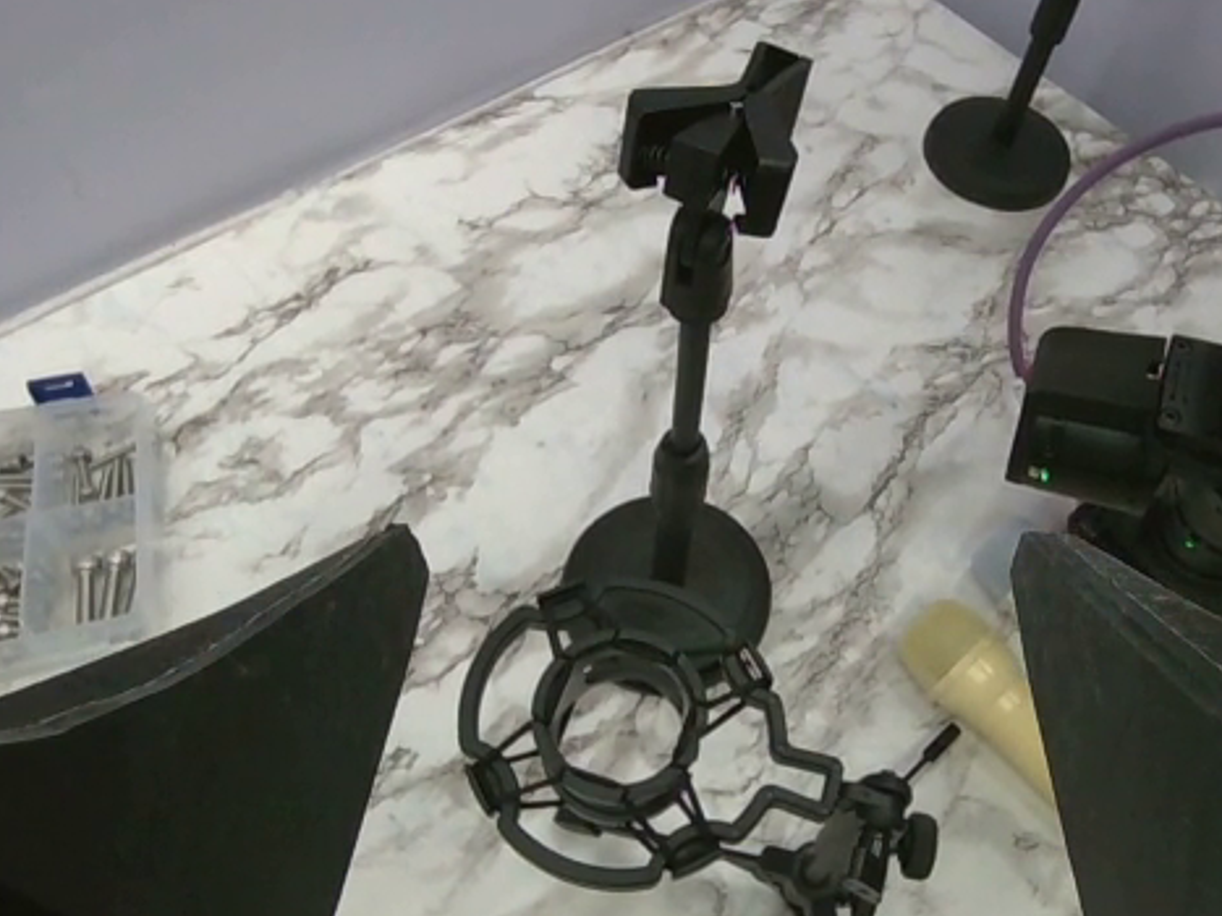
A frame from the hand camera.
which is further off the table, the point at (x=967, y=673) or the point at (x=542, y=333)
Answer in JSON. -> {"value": "point at (x=967, y=673)"}
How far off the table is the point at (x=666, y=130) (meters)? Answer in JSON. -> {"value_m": 0.31}
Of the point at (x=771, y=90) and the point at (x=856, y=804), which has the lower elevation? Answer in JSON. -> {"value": "point at (x=856, y=804)"}
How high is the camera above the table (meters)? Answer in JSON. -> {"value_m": 0.51}
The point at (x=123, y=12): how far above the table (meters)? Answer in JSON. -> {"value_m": 0.14}
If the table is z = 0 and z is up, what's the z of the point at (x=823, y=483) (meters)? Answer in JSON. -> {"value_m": 0.00}
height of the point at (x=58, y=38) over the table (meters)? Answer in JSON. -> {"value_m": 0.14}
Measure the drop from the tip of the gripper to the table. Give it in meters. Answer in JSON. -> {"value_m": 0.37}
